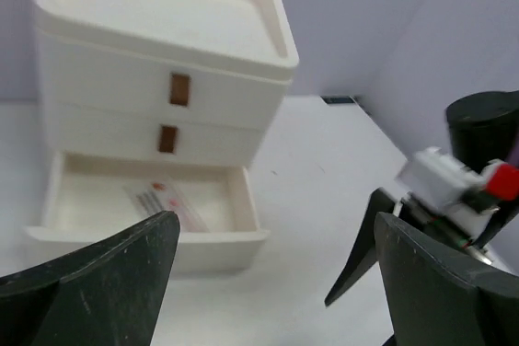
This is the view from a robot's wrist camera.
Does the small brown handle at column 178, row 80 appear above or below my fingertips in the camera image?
In the camera image, the small brown handle at column 178, row 80 is above the fingertips.
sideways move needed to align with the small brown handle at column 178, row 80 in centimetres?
Around 12 centimeters left.
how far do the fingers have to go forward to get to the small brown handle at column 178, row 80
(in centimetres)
Something like 26 centimeters.
